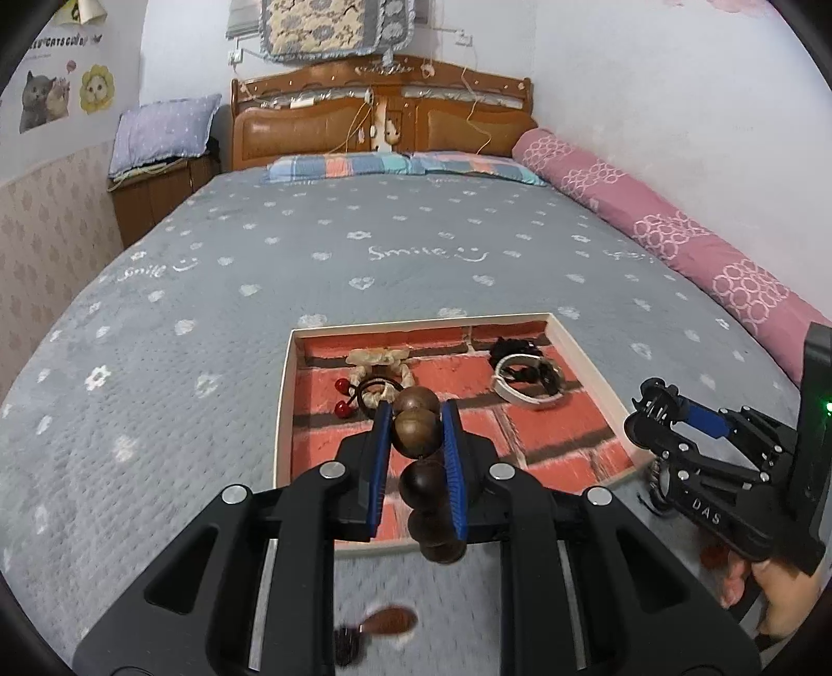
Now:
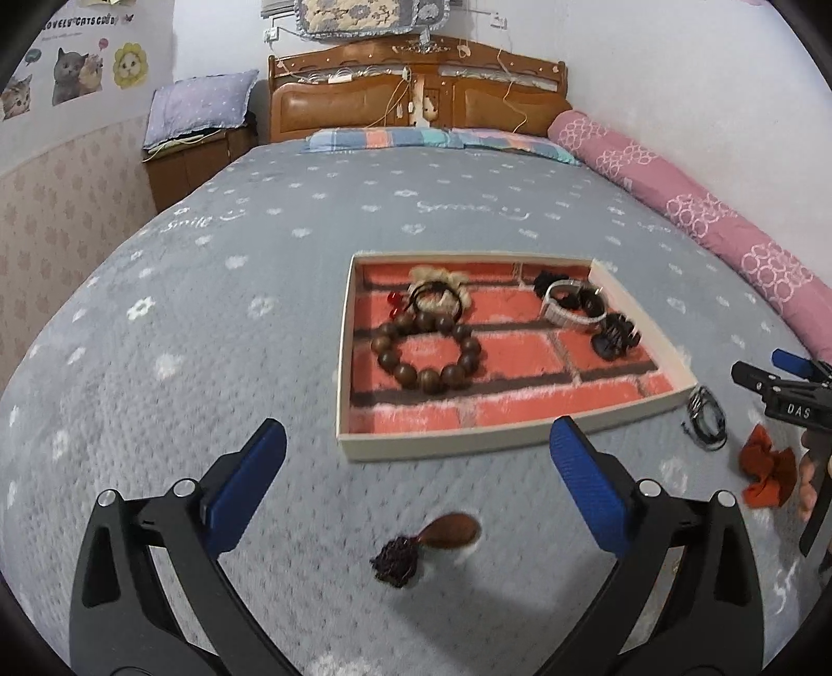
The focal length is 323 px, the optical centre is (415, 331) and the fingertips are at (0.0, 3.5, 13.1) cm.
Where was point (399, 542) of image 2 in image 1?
[341, 632]
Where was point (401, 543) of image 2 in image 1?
[343, 633]
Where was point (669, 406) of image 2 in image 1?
[623, 478]
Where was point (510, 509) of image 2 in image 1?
[445, 601]
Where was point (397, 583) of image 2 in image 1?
[341, 664]
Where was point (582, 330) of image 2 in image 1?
[532, 408]
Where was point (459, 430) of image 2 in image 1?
[392, 541]
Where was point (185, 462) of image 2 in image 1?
[150, 551]
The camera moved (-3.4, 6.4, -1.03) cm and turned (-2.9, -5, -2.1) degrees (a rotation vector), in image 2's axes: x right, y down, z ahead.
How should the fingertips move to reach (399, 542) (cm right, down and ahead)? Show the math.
In image 1: (341, 632)
Lens distortion: too large to triangulate
Depth by eye ≈ 16.0 cm
Right of the camera ≈ -1.0 cm
Down from the camera ≈ 12.4 cm
From the fingertips = (right, down, depth) − fingertips = (-1.0, 12.4, 16.0) − (0.0, 3.5, 13.1) = (-1.0, 8.9, 2.9) cm
Between the fingers? no
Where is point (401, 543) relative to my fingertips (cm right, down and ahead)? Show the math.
In image 1: (343, 633)
Lens distortion: too large to triangulate
Depth by eye ≈ 15.9 cm
Right of the camera ≈ -0.8 cm
Down from the camera ≈ 12.4 cm
From the fingertips = (right, down, depth) − fingertips = (-0.8, 12.4, 15.9) − (0.0, 3.5, 13.1) = (-0.8, 8.9, 2.8) cm
Between the fingers? no
